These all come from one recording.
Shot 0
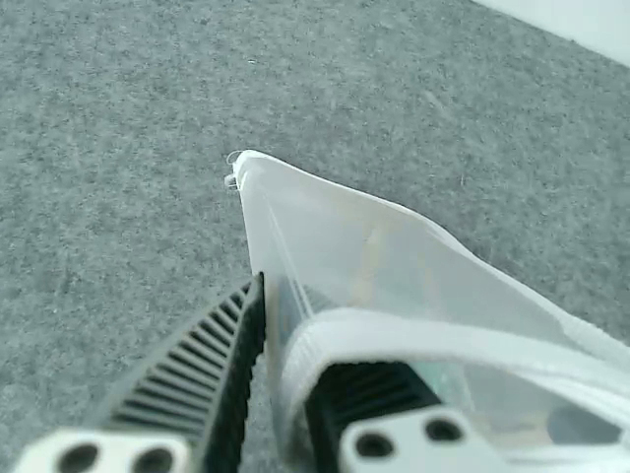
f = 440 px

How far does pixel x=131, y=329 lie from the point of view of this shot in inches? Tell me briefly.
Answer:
Around 10.0 inches.
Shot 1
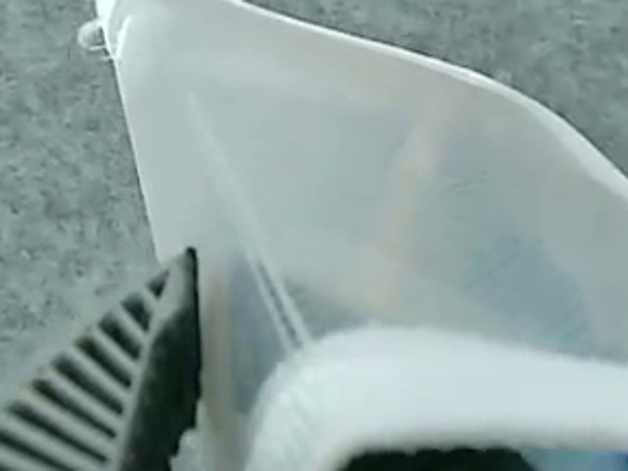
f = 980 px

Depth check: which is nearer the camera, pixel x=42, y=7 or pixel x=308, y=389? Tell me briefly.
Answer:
That's pixel x=308, y=389.
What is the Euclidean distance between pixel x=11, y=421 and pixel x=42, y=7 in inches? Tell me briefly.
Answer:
Close to 8.8 inches.
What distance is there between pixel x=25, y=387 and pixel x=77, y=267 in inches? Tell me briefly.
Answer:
Straight line: 6.9 inches.
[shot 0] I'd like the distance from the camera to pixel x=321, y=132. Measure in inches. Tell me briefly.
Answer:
It's about 12.2 inches away.
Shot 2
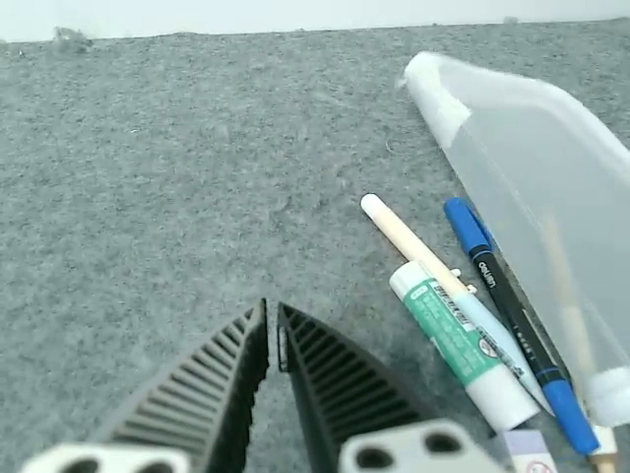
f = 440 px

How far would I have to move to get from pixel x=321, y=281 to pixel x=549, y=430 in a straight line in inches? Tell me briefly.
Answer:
~4.9 inches
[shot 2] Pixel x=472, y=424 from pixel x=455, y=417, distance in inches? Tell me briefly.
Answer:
Roughly 0.3 inches in a straight line.
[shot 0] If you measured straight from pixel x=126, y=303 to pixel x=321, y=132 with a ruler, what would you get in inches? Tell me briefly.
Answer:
About 6.6 inches, straight-line.
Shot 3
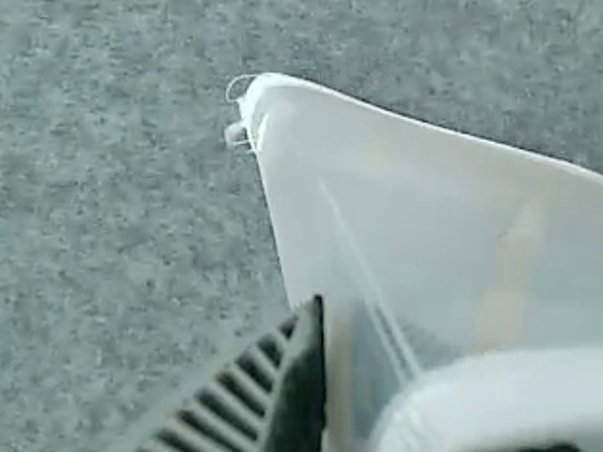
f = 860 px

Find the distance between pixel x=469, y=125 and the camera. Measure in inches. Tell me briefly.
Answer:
About 11.6 inches.
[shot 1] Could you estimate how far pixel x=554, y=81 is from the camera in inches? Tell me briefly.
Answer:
About 13.5 inches from the camera.
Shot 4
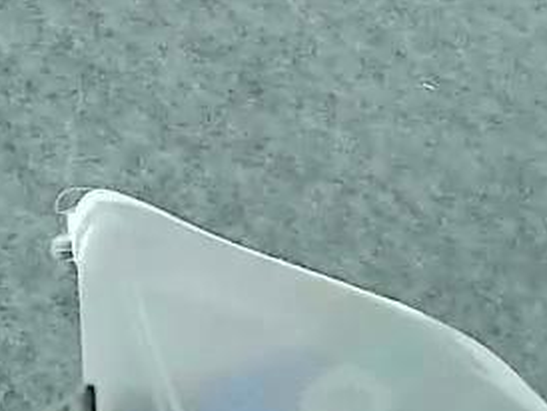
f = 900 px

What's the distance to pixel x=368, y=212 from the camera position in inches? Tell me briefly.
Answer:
Its depth is about 12.1 inches.
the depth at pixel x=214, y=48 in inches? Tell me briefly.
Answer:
Depth: 12.6 inches.
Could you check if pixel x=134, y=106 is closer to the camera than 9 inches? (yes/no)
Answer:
No
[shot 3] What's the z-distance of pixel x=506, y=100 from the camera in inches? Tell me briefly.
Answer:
11.7 inches, roughly.
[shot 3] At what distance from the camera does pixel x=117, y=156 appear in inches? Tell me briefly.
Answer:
Looks like 11.4 inches.
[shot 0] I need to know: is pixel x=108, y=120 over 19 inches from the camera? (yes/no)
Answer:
No
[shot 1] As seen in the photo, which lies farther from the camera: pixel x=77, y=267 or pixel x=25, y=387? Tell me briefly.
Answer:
Pixel x=77, y=267, it's more distant.
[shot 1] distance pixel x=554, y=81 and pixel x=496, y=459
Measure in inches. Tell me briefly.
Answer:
About 10.4 inches, straight-line.
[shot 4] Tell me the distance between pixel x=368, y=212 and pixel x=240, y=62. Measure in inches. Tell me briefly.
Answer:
2.7 inches or so.
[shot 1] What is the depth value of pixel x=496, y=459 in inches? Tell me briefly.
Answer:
About 3.8 inches.
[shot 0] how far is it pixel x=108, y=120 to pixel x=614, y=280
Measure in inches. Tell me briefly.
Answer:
I get 13.9 inches.
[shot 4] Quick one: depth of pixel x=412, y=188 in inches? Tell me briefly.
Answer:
Approximately 12.5 inches.
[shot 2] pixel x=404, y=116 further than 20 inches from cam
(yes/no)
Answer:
No
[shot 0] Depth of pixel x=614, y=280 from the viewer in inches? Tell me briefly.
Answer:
Depth: 11.9 inches.
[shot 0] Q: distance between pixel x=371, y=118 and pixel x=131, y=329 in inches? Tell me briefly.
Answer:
About 8.3 inches, straight-line.
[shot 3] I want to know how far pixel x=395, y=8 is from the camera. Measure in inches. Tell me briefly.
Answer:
Estimated at 12.1 inches.
